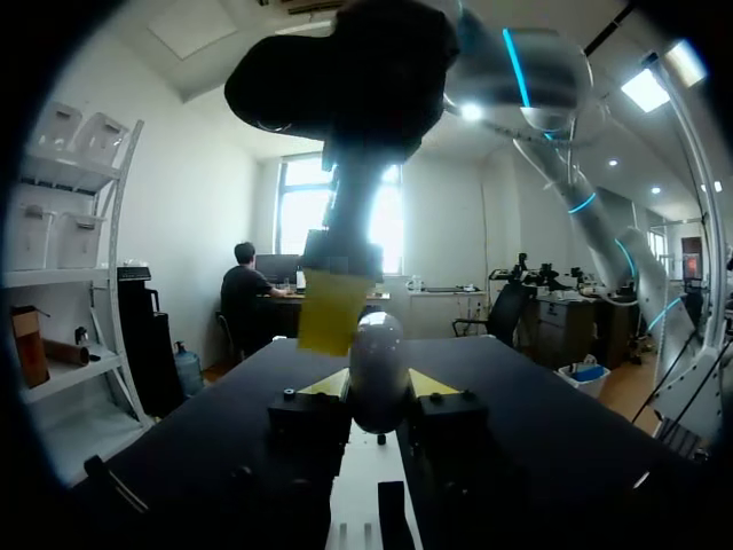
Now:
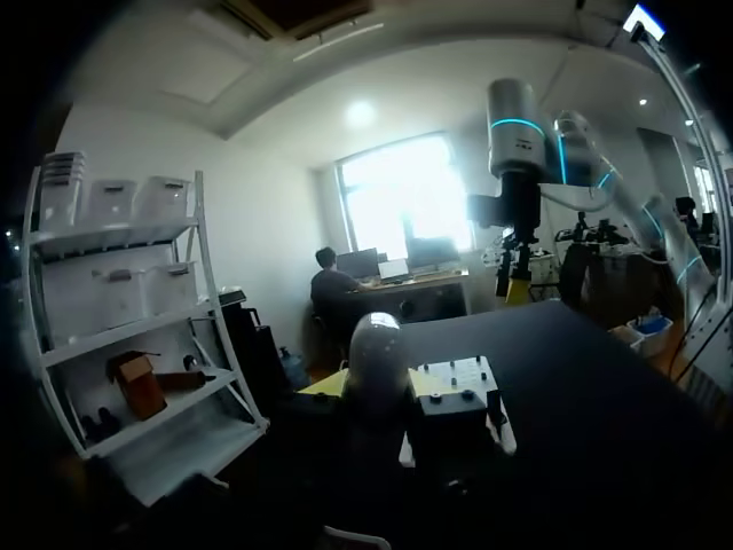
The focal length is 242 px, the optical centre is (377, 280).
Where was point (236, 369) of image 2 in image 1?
[122, 355]
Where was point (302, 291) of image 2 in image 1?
[213, 284]
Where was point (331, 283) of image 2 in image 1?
[244, 282]
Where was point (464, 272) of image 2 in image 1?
[385, 295]
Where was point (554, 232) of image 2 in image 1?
[489, 270]
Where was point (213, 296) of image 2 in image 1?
[112, 263]
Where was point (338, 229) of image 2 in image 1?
[266, 228]
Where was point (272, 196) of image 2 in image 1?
[207, 175]
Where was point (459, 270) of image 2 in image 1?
[380, 293]
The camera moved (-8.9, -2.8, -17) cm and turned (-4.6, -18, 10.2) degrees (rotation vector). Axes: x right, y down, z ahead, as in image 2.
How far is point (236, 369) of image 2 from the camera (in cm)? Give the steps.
Match in image 1: (122, 355)
Lens distortion: too large to triangulate
Depth by eye ≈ 115.4 cm
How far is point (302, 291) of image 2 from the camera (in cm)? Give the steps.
Match in image 1: (213, 284)
Lens distortion: too large to triangulate
Depth by eye ≈ 268.2 cm
